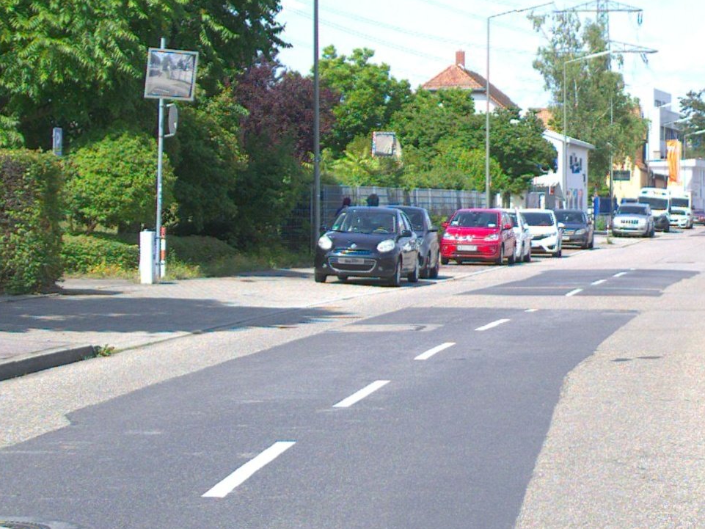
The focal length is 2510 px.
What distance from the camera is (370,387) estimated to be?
2130 cm

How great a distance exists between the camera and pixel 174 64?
46373 mm

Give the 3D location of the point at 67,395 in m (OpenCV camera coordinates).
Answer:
(-2.36, 1.08, 21.01)

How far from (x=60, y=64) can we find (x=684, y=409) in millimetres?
29441

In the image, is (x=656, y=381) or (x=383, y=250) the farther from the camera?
(x=383, y=250)

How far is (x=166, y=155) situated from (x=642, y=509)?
35.2m

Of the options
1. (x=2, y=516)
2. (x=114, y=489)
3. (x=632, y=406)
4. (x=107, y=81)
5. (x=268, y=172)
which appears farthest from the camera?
(x=268, y=172)

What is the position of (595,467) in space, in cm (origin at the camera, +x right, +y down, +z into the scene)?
(148, 122, 1526)

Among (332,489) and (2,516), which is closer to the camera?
(2,516)

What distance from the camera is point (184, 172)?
47797 millimetres

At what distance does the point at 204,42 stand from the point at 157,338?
26.3m

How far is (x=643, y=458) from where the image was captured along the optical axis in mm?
15923

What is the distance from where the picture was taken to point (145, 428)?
1747 centimetres

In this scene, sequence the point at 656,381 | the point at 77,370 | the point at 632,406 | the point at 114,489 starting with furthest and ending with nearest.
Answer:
the point at 77,370 → the point at 656,381 → the point at 632,406 → the point at 114,489

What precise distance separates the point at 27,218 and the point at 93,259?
27.5 ft

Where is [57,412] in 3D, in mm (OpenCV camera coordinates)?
(-2253, 1123, 19313)

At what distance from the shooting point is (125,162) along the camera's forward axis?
47748mm

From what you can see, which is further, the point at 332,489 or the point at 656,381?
the point at 656,381

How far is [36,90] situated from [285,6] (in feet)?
30.4

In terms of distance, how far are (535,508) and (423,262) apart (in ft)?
119

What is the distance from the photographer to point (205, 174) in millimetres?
54882

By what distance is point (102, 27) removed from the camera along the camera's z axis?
47737 millimetres

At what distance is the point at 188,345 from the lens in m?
28.5
